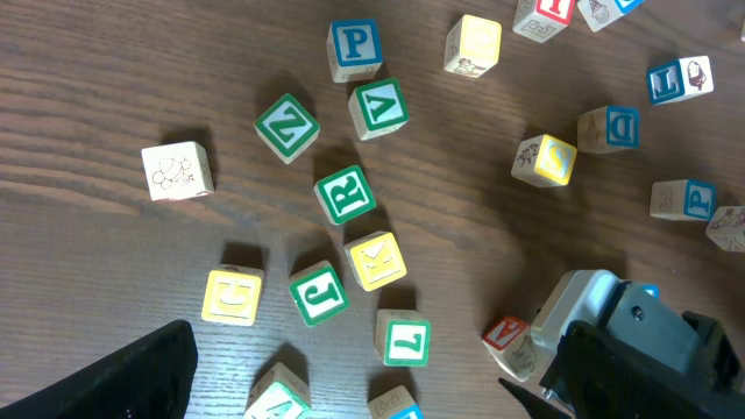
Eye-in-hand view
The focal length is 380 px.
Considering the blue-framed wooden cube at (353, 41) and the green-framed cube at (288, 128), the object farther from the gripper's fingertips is the blue-framed wooden cube.
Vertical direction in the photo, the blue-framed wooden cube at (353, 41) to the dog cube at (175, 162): down.
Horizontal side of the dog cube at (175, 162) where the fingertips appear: right
